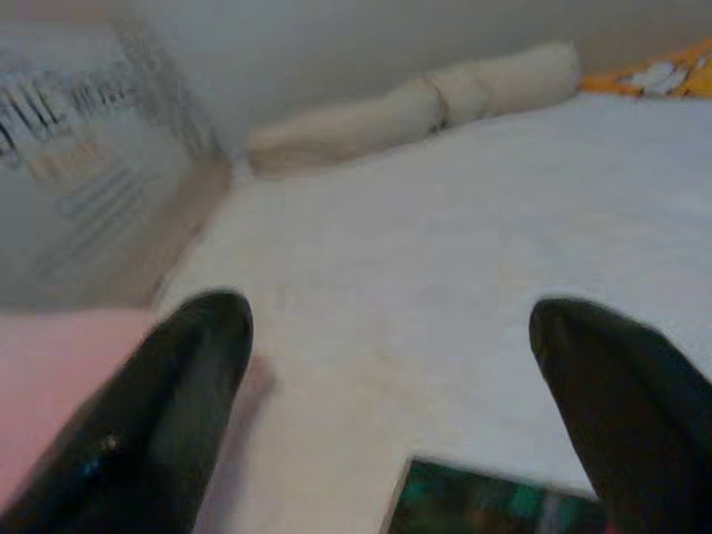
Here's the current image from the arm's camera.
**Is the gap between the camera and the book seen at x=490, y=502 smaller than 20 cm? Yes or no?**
no

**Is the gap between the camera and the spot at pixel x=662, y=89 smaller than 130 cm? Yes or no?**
yes

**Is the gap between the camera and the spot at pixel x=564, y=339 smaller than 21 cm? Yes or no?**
yes

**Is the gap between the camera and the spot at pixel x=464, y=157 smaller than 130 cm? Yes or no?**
yes

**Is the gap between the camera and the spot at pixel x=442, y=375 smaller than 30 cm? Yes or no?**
no

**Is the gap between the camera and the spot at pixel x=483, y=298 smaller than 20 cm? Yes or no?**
no

